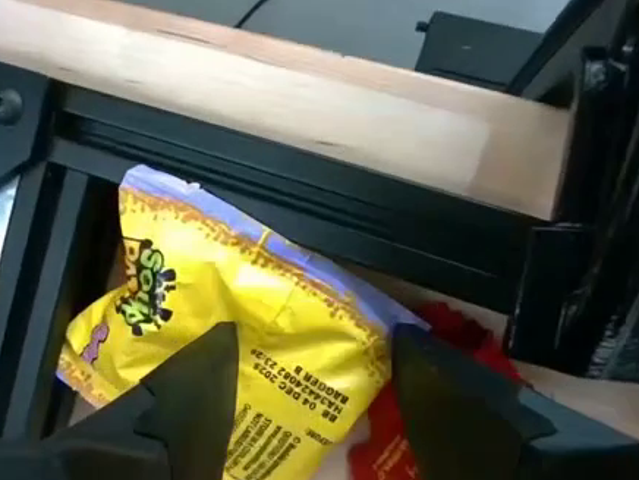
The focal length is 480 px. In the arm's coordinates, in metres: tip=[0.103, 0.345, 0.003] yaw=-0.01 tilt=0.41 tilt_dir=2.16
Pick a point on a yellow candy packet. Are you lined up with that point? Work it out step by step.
Yellow candy packet: pixel (268, 319)
Going straight down, the gripper lands at: (320, 348)
Gap right in the picture ≈ -0.010 m
Gap up in the picture ≈ 0.008 m
Picture right, in the arm's axes = (cos(yaw), sin(yaw)) = (cos(-0.01), sin(-0.01)) = (1.000, -0.010)
Picture up, in the arm's axes = (-sin(yaw), cos(yaw)) = (0.010, 1.000)
Move = gap right × picture right + gap up × picture up = -0.010 × (1.000, -0.010) + 0.008 × (0.010, 1.000) = (-0.010, 0.008) m
New position = tip + move = (0.103, 0.345) + (-0.010, 0.008) = (0.093, 0.353) m
Distance to move = √((-0.010)² + 0.008²) = 0.013 m
Lined up (within 0.02 m)? 0.013 < 0.02, so yes
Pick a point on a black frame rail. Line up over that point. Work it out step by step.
Black frame rail: pixel (289, 172)
Going straight down, the gripper lands at: (320, 348)
Gap right in the picture ≈ -0.005 m
Gap up in the picture ≈ 0.039 m
Picture right, in the arm's axes = (cos(yaw), sin(yaw)) = (cos(-0.01), sin(-0.01)) = (1.000, -0.010)
Picture up, in the arm's axes = (-sin(yaw), cos(yaw)) = (0.010, 1.000)
Move = gap right × picture right + gap up × picture up = -0.005 × (1.000, -0.010) + 0.039 × (0.010, 1.000) = (-0.005, 0.039) m
New position = tip + move = (0.103, 0.345) + (-0.005, 0.039) = (0.098, 0.384) m
Distance to move = √((-0.005)² + 0.039²) = 0.039 m
Lined up before moving (within 0.02 m)? 0.039 ≥ 0.02, so no
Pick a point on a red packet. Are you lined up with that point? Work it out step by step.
Red packet: pixel (393, 452)
Going straight down, the gripper lands at: (320, 348)
Gap right in the picture ≈ 0.016 m
Gap up in the picture ≈ -0.024 m
Picture right, in the arm's axes = (cos(yaw), sin(yaw)) = (cos(-0.01), sin(-0.01)) = (1.000, -0.010)
Picture up, in the arm's axes = (-sin(yaw), cos(yaw)) = (0.010, 1.000)
Move = gap right × picture right + gap up × picture up = 0.016 × (1.000, -0.010) + (-0.024) × (0.010, 1.000) = (0.016, -0.024) m
New position = tip + move = (0.103, 0.345) + (0.016, -0.024) = (0.119, 0.321) m
Distance to move = √(0.016² + (-0.024)²) = 0.029 m
Lined up (within 0.02 m)? 0.029 ≥ 0.02, so no
